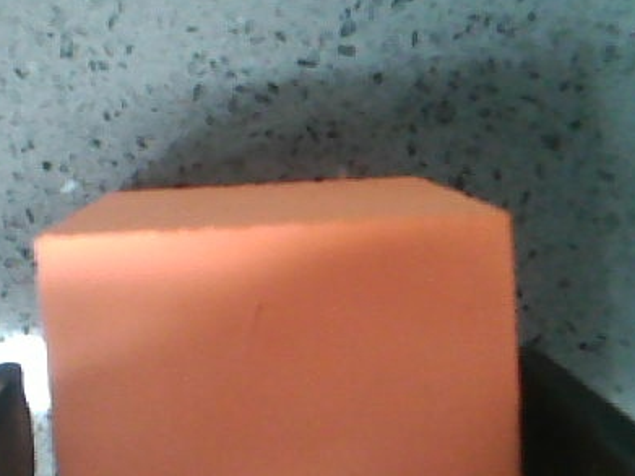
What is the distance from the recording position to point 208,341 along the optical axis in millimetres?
100

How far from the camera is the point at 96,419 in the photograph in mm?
100

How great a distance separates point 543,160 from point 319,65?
4.9 centimetres

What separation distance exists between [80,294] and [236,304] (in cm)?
1.9

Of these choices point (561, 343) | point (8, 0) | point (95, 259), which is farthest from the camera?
point (561, 343)

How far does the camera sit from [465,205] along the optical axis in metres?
0.110

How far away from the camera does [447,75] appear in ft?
0.523

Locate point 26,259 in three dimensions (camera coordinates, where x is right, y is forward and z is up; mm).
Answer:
(-57, 155, -4)

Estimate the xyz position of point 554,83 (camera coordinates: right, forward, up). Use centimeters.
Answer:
(4.7, 16.2, 3.1)

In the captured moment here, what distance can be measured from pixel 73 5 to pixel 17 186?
3.7 centimetres

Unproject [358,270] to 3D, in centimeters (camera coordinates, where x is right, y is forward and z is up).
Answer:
(0.5, 10.1, -0.4)

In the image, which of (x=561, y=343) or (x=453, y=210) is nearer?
(x=453, y=210)

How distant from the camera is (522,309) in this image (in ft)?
0.550

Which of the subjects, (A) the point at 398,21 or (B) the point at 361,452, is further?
(A) the point at 398,21

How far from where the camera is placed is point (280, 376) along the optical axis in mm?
101

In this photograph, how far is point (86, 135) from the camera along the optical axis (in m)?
0.153

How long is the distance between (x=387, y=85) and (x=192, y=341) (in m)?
0.078

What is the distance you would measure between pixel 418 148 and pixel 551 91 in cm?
2.9

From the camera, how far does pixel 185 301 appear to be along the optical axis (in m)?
0.099

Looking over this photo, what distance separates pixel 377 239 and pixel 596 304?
0.086m

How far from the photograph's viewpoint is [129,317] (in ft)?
0.323

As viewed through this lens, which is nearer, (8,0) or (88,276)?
(88,276)

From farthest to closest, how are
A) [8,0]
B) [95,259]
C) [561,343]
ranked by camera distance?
[561,343], [8,0], [95,259]
